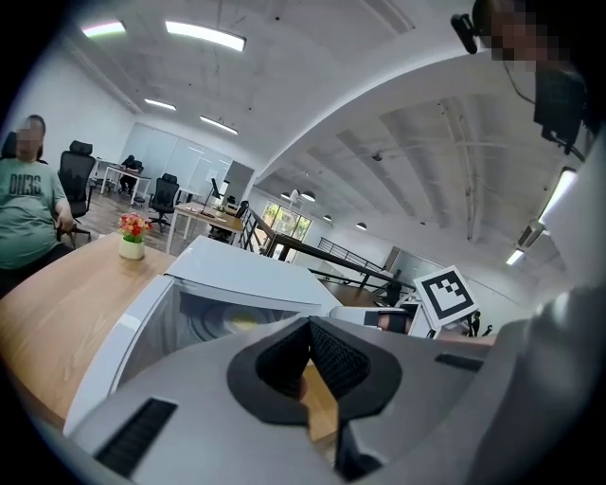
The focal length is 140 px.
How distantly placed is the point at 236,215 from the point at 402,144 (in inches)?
143.30

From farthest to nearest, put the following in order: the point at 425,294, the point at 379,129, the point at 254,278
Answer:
1. the point at 379,129
2. the point at 254,278
3. the point at 425,294

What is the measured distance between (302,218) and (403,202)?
147.66 inches

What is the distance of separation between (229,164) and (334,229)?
4.71m

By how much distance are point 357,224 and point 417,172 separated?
3462 mm

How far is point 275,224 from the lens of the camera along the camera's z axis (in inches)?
212.63

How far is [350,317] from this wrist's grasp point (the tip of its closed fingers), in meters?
0.10

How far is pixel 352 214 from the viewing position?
608.5 centimetres

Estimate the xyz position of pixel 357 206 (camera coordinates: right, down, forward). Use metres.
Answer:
(2.303, -1.720, 5.957)

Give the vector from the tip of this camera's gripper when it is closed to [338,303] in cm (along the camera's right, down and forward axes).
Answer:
(9.3, 12.3, 29.6)

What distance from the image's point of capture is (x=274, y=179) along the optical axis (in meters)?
5.54

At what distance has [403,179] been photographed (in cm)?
311.8

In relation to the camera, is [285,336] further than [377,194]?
No

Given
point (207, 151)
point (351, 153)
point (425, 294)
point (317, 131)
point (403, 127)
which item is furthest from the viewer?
point (207, 151)

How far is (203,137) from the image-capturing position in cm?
330.8

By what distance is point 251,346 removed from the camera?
64mm

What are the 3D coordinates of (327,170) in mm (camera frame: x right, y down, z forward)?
(732, -2464, 4401)

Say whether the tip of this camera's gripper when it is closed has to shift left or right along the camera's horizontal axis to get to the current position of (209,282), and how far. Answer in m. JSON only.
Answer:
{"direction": "left", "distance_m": 0.186}

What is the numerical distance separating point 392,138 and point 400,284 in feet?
9.26

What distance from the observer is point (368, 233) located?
19.064ft

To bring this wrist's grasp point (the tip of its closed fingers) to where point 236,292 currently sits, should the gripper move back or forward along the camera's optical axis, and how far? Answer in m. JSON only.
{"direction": "forward", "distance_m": 0.144}

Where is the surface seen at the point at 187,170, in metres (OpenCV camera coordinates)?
(-3.693, -2.372, 3.451)

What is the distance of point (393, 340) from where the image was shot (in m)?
0.06

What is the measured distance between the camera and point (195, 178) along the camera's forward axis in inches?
143.94

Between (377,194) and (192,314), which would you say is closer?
(192,314)

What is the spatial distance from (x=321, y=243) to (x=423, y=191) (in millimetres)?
3941

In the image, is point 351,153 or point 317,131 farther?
point 351,153
